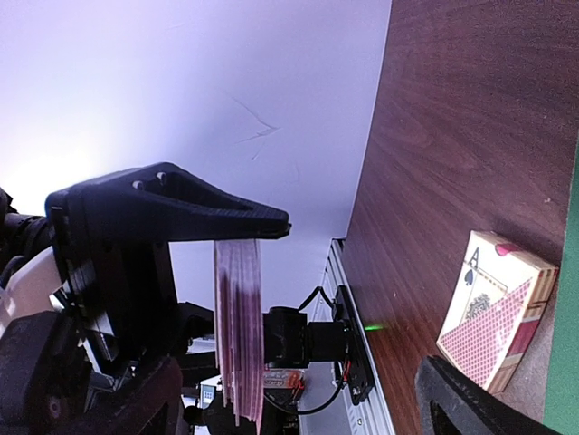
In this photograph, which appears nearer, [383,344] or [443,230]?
[443,230]

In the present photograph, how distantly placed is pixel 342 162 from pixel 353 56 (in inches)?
7.16

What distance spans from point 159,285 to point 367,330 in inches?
12.46

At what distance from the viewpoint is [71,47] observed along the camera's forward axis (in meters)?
0.382

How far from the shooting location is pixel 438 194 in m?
0.257

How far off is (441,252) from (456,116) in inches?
4.67

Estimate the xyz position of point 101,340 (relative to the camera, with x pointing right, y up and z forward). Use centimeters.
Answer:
(-9.3, -6.0, 12.0)

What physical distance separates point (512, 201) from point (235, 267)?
17.6cm

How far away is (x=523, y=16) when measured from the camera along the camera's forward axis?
13.5cm

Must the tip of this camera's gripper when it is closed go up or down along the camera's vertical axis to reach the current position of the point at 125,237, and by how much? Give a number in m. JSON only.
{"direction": "up", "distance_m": 0.046}

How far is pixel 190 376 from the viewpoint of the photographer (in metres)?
0.131

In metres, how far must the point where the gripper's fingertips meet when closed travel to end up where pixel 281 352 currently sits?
0.322

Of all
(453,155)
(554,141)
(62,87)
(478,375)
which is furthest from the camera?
(62,87)

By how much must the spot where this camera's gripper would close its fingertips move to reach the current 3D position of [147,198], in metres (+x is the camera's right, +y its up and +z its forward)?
(-0.056, 0.061, 0.013)

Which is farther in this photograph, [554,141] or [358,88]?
[358,88]

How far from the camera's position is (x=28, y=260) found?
0.118m

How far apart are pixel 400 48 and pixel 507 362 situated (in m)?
0.358

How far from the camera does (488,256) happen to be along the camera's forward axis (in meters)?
0.160

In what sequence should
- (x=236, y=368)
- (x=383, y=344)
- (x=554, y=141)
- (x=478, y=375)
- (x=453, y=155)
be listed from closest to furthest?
1. (x=236, y=368)
2. (x=554, y=141)
3. (x=478, y=375)
4. (x=453, y=155)
5. (x=383, y=344)

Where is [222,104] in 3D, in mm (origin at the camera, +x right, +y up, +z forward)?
(-116, 179, 466)

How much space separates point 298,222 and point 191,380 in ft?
1.518

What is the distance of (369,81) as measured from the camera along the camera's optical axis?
0.443m

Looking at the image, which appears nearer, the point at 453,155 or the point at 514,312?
the point at 514,312

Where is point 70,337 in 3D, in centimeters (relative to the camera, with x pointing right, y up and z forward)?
(-7.5, -4.1, 7.8)

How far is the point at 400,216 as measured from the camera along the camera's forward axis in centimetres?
33.3

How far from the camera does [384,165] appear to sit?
0.386m

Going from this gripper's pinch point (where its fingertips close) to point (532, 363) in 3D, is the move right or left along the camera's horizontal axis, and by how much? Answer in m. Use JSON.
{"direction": "right", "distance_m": 0.138}
